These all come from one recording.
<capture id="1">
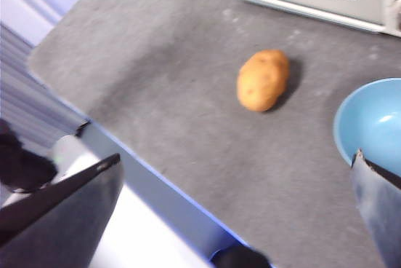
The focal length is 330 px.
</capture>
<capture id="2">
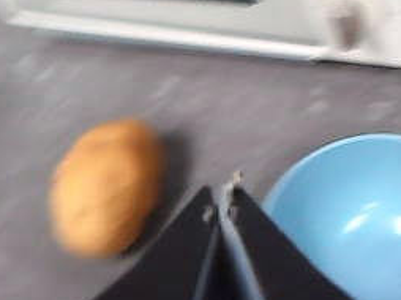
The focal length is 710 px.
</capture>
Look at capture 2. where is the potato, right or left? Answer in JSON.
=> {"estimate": "left"}
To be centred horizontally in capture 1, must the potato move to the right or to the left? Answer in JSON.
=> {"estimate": "left"}
